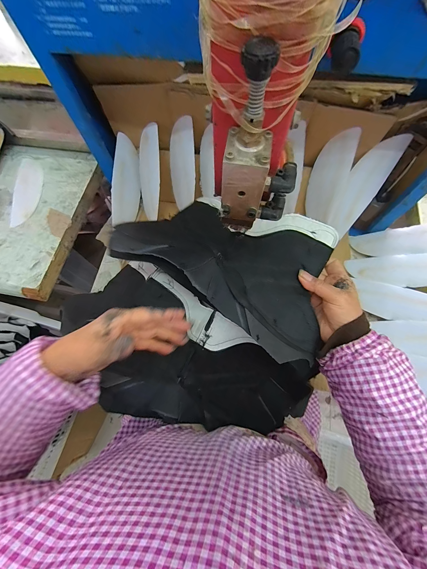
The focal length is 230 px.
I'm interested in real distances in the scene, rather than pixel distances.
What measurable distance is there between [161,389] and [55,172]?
622 mm

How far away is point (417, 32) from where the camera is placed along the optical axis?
0.246 metres

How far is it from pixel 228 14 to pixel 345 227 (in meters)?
0.525

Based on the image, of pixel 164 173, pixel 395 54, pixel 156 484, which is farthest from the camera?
pixel 164 173

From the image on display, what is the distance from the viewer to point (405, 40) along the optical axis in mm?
253

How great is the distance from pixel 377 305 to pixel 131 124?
63.9 centimetres

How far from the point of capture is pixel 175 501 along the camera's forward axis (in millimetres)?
202

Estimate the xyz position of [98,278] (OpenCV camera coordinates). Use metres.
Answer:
(-0.281, -0.015, 0.572)

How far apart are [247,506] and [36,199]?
0.729 metres

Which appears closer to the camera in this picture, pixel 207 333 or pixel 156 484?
pixel 156 484

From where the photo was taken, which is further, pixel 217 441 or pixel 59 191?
pixel 59 191

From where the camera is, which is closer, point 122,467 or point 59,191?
point 122,467

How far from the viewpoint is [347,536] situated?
19.3cm

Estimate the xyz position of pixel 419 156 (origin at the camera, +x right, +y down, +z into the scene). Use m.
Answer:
(0.389, -0.241, 0.440)

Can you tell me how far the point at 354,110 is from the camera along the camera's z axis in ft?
1.287

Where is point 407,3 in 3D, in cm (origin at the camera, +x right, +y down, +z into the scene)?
(19.2, -27.9, 23.1)

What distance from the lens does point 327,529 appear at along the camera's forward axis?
197mm

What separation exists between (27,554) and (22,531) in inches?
0.67

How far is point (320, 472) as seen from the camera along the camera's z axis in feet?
1.314

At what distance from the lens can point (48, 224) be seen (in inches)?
21.97

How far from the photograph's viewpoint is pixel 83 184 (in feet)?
1.965

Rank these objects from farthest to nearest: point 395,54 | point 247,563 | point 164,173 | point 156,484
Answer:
point 164,173 → point 395,54 → point 156,484 → point 247,563

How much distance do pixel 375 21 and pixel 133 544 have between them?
20.50 inches
